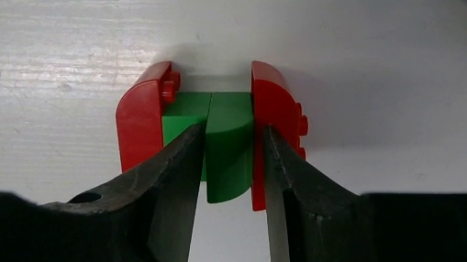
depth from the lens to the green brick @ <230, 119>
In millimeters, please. The green brick @ <230, 119> is at a depth of 148 mm.
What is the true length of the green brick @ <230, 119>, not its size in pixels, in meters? The estimated length of the green brick @ <230, 119> is 0.049 m.
